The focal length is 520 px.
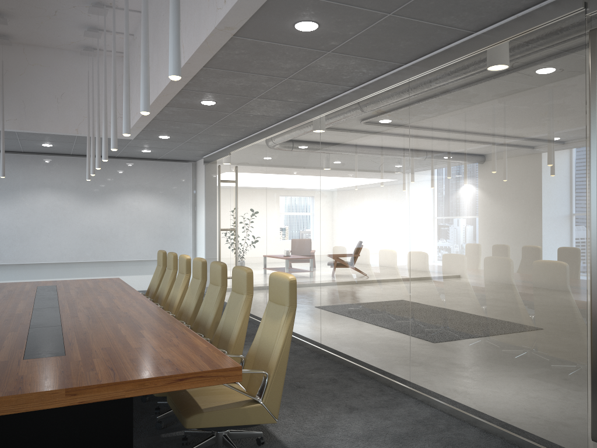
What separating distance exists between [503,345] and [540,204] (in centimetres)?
122

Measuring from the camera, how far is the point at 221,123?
8.59 metres

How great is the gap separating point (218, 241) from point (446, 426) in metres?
7.15

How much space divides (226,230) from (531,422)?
787cm

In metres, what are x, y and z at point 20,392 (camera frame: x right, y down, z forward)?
(-1.51, 0.92, 2.81)

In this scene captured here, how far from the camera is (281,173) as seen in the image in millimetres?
8478

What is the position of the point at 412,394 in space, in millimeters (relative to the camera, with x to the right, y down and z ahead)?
(1194, 1787, 5417)

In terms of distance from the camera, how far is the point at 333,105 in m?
6.89

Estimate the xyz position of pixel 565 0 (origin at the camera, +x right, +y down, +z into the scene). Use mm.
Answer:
(1958, -1637, 3796)

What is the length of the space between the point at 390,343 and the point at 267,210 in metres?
3.92

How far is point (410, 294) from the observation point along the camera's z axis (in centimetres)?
546

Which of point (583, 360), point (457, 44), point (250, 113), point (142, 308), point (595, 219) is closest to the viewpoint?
point (595, 219)

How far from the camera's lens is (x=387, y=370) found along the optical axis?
5829 mm

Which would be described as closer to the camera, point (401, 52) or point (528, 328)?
point (528, 328)

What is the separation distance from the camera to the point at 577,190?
3.74m

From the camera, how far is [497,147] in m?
4.41

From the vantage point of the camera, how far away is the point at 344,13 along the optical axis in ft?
13.6

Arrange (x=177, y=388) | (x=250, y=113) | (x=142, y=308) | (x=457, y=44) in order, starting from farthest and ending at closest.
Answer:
(x=250, y=113), (x=142, y=308), (x=457, y=44), (x=177, y=388)

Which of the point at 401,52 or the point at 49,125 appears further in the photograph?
the point at 49,125

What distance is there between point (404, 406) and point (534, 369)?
151cm

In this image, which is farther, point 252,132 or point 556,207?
point 252,132

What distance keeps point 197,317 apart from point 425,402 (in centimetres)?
264

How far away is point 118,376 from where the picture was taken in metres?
3.11
